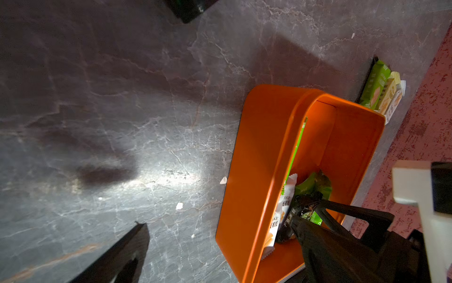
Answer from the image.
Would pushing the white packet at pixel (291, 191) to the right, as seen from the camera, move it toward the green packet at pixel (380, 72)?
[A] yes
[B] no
A
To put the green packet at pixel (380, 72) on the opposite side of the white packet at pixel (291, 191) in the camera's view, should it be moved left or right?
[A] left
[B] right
A
